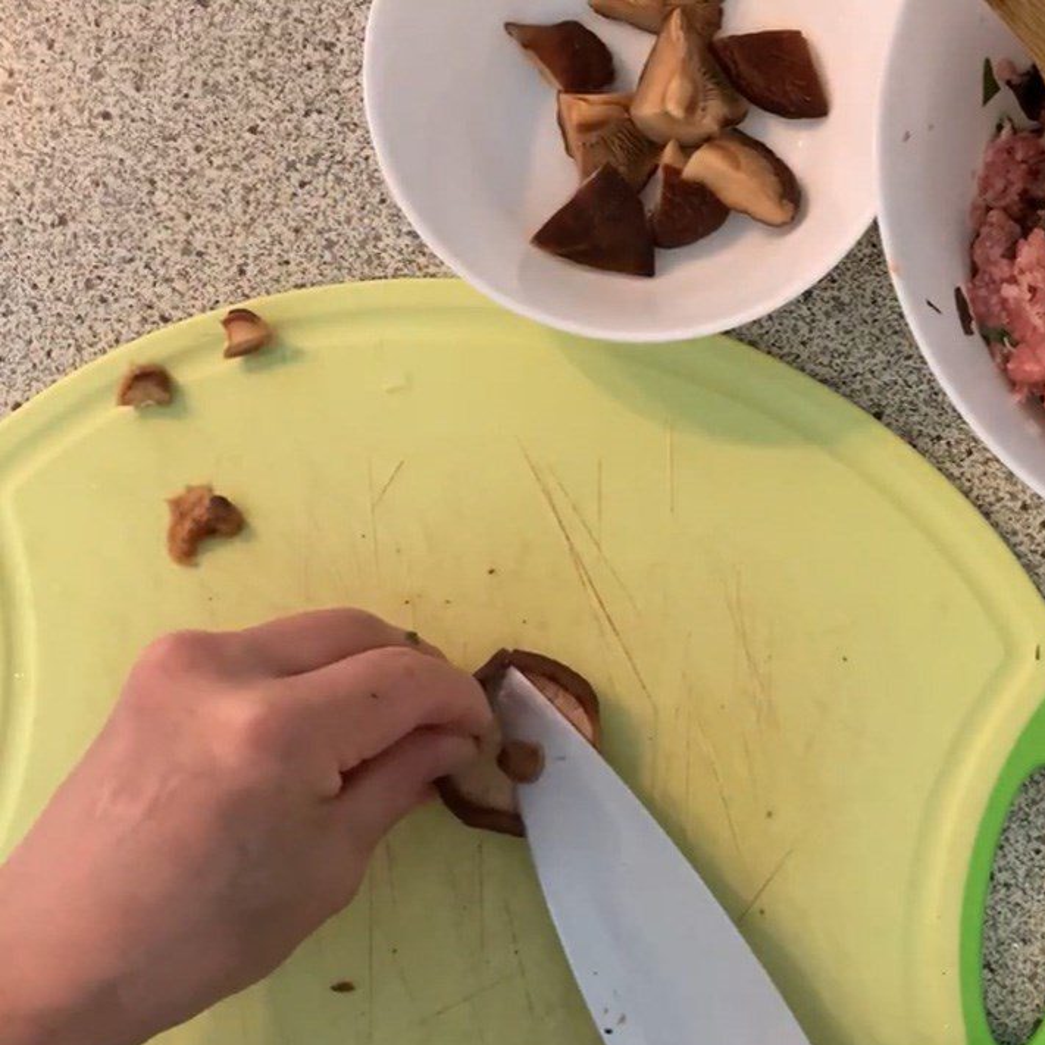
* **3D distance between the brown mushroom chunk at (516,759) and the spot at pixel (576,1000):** 7.4 centimeters.
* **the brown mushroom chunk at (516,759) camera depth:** 52.4 centimeters.
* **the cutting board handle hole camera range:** 54.5 centimeters.
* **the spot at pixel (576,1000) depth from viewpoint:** 54.3 centimeters.
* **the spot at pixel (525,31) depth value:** 54.1 centimeters.
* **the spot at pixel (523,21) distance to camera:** 55.2 centimeters.
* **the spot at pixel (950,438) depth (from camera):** 54.7 centimeters.
